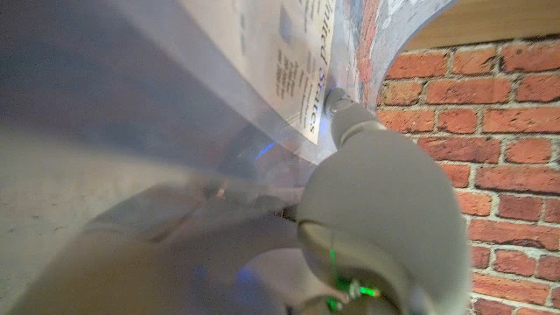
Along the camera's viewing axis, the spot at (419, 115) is 0.53 m out.
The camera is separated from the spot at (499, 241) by 0.51 m.
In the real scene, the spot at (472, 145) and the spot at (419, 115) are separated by 0.14 m, point to point.
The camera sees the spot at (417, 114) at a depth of 0.53 m.
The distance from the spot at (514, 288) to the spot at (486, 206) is 0.22 m.
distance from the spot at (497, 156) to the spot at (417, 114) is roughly 0.21 m
